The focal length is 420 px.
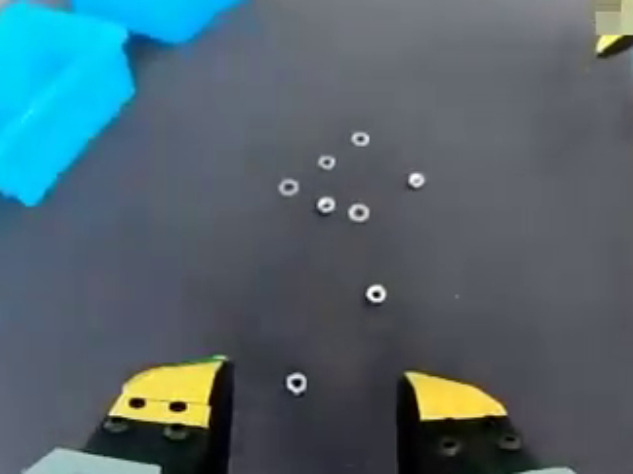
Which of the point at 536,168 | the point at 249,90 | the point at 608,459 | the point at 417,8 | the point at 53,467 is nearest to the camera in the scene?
the point at 53,467

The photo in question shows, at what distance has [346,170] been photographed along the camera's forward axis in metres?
0.222

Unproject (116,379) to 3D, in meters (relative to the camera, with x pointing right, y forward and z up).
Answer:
(-0.090, 0.165, -0.067)

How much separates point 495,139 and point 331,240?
0.412 ft

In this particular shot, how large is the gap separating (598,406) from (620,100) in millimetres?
251

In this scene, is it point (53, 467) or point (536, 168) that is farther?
point (536, 168)

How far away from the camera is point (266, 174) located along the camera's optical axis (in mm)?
220

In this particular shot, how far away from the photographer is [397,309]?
7.31 inches

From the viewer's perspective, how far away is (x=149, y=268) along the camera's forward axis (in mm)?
192

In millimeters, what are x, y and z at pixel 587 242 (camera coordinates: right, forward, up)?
(155, 202, -8)

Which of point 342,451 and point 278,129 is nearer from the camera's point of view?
point 342,451

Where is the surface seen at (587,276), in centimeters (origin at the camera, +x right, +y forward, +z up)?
(14.8, 19.3, -2.6)

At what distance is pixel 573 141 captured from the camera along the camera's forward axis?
0.783 ft

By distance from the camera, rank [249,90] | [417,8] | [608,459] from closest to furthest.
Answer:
1. [608,459]
2. [249,90]
3. [417,8]

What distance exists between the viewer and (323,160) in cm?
22.4

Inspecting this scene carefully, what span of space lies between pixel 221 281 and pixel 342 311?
5.7 centimetres

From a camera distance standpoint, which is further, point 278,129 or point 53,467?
point 278,129

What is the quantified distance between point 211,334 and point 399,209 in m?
0.111

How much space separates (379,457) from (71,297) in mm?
162

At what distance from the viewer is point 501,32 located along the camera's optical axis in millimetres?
296

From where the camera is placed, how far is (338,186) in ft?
0.711

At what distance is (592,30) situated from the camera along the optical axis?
317mm

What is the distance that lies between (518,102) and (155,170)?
0.791ft
